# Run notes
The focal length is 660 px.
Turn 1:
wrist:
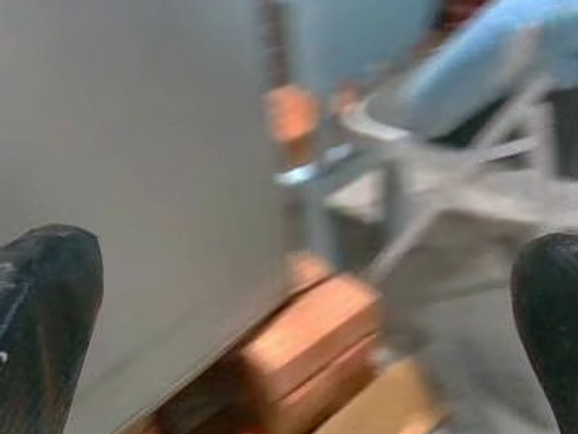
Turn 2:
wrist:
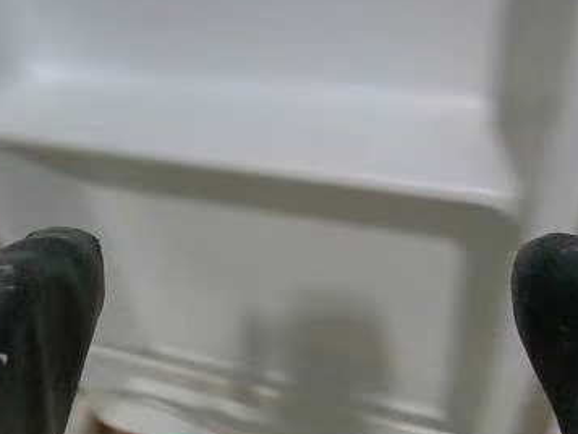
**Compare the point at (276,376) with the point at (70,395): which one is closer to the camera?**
point at (70,395)

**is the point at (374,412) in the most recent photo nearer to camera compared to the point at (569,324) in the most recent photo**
no

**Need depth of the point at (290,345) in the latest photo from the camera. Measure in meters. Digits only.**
0.501

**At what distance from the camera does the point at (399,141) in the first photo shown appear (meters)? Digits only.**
0.960

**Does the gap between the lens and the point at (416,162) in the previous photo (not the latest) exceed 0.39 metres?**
yes

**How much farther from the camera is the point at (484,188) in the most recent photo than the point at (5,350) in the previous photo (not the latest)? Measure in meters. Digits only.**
0.237

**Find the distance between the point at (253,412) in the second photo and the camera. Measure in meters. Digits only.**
0.534

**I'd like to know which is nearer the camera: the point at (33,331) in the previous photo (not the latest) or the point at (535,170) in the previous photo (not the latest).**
point at (33,331) in the previous photo (not the latest)

